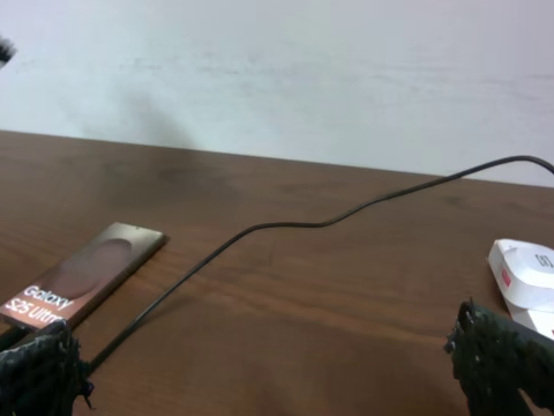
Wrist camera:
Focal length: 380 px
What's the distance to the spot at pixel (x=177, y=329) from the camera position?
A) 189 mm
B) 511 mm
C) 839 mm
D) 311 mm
D)
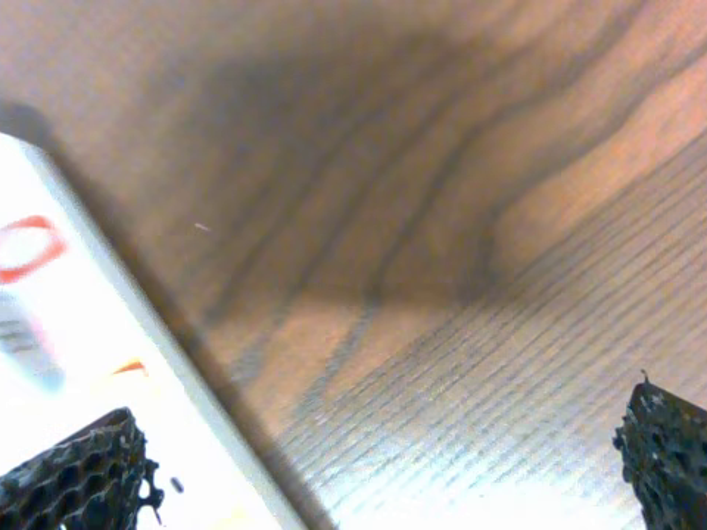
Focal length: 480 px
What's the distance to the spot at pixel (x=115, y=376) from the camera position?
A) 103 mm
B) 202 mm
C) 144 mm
C)
